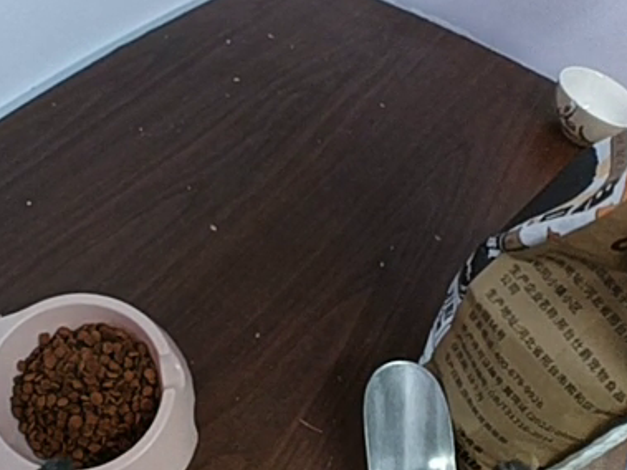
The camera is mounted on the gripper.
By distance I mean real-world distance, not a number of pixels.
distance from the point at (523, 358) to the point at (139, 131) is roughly 44 centimetres
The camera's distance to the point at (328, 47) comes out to 70 centimetres.
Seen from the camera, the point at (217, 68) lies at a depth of 64 centimetres.
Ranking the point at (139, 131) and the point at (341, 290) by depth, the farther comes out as the point at (139, 131).
